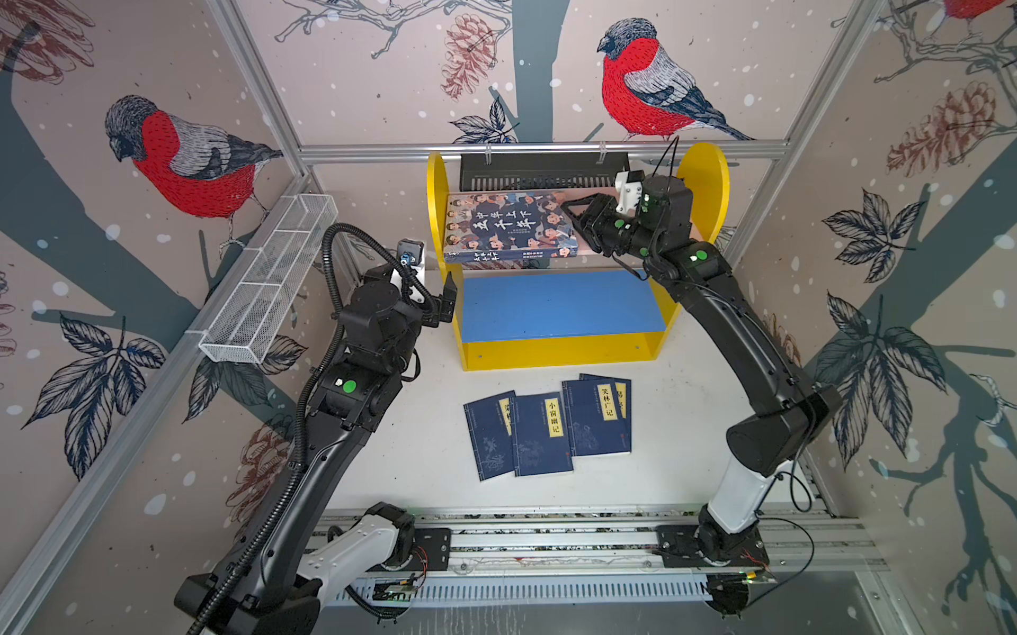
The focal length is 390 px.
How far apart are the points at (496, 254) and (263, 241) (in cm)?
50.9
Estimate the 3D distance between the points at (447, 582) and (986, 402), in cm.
89.8
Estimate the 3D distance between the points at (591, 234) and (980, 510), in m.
0.699
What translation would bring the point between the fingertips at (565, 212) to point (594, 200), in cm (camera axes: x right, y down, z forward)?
3.9, -0.3, -7.6
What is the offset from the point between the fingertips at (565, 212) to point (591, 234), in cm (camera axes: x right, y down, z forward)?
3.5, 5.4, -7.7
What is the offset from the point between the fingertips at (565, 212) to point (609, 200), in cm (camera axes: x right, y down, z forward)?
5.9, 0.3, -9.6
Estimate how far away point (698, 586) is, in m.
0.708
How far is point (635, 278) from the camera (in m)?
0.629
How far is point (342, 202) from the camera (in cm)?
106.6
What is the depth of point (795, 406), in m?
0.447
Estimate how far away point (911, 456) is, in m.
0.657
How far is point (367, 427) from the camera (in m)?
0.455
